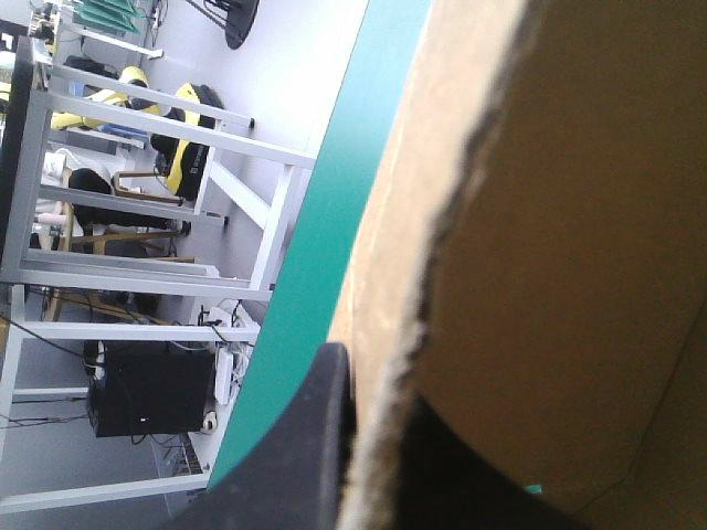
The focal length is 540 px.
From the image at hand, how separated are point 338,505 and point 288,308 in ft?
1.545

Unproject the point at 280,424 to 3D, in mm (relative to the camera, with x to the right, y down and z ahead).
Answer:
(-11, 29, 84)

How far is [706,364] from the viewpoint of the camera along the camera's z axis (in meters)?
0.228

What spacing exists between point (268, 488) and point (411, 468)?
18mm

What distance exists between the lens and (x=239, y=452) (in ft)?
1.851

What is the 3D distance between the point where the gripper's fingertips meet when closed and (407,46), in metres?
0.375

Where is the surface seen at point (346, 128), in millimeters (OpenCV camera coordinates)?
(-3, -100, 500)

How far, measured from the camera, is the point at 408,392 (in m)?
0.092

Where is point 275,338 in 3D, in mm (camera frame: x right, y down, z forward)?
(-73, 100, 543)

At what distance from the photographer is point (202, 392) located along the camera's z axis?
243.8cm

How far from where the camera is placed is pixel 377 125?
459 mm

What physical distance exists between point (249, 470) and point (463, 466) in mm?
28

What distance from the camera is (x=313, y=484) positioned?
0.221 ft

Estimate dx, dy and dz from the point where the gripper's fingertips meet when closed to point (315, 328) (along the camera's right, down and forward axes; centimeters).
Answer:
(-3.2, 4.9, 36.5)

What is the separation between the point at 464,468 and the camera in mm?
70

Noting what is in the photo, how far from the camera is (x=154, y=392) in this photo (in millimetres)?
2384

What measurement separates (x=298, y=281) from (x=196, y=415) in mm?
2175

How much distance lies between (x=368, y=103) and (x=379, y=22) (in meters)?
0.073

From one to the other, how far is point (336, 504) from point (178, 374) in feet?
8.206

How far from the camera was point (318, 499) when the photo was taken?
0.208ft
